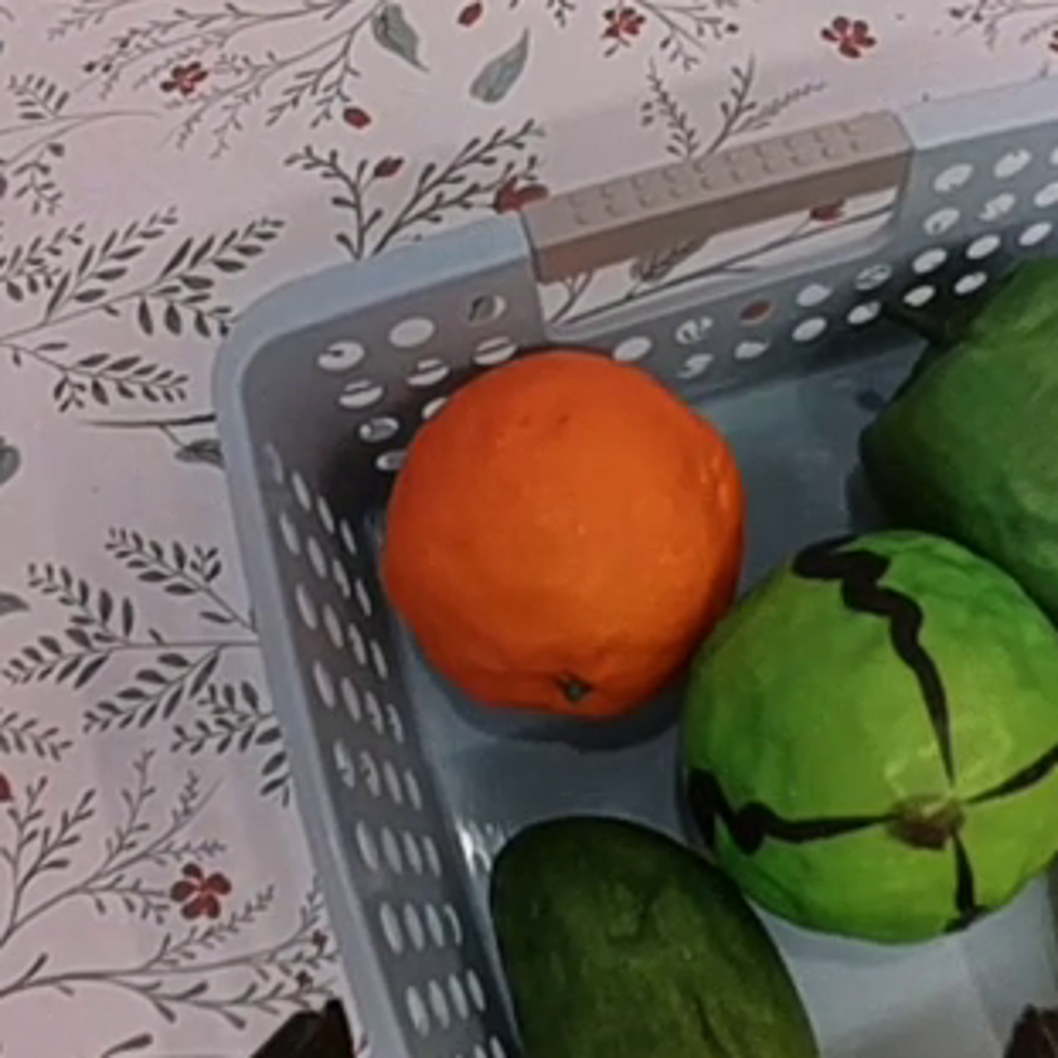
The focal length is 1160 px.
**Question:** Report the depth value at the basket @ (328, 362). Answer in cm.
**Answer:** The camera is 22.0 centimeters from the basket @ (328, 362).

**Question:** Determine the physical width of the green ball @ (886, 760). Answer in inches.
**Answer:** Close to 2.8 inches.

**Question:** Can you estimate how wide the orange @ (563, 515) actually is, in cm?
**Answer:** It's about 6.7 centimeters across.

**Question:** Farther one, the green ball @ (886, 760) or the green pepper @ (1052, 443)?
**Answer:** That's the green pepper.

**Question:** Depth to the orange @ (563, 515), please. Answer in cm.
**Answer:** Somewhere near 21.0 centimeters.

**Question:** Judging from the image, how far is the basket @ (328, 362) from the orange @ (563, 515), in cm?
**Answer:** They're about 5.7 centimeters apart.

